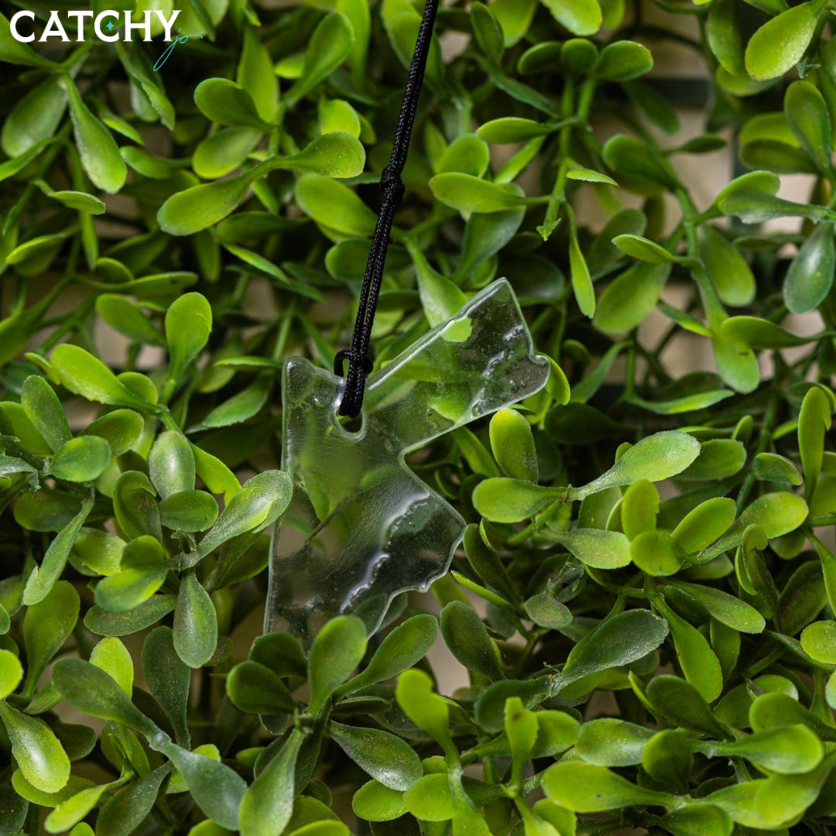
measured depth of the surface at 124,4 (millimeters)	227
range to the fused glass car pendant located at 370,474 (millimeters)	209
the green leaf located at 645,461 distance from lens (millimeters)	200
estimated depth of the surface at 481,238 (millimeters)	227
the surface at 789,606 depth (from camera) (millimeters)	215
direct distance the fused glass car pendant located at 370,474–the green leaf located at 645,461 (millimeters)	44
